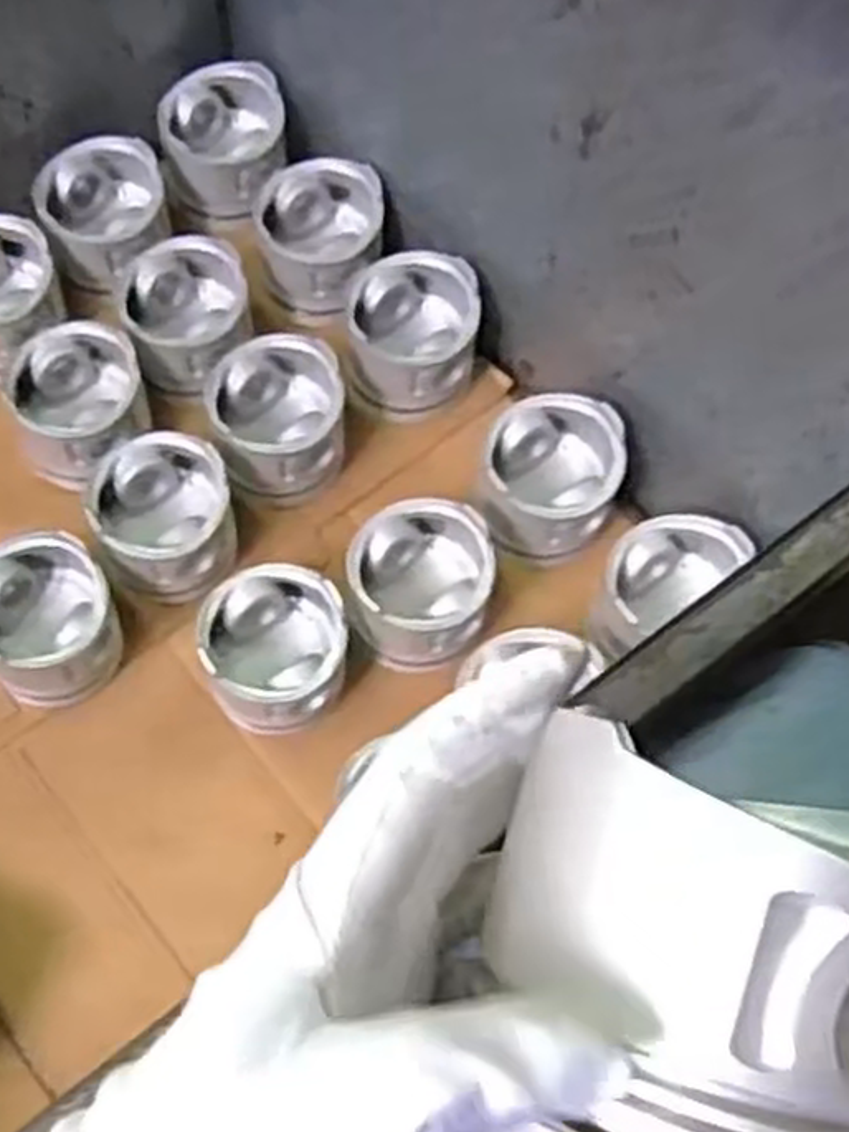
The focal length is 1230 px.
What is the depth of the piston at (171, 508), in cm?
92.7
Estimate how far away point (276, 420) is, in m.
0.91
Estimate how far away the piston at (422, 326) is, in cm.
96.8
